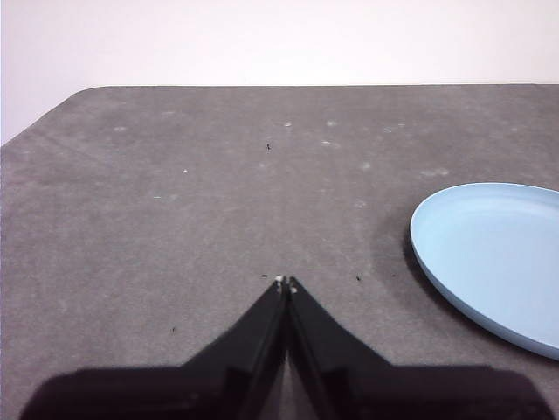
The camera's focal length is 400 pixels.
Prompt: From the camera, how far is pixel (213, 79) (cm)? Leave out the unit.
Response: 74.4

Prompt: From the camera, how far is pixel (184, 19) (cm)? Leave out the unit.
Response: 68.8

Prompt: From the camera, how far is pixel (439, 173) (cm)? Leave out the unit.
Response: 46.0

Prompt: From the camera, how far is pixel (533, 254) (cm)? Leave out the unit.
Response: 33.0

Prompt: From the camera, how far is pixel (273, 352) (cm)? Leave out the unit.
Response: 9.7

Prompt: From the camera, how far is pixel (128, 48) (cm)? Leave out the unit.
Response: 70.8

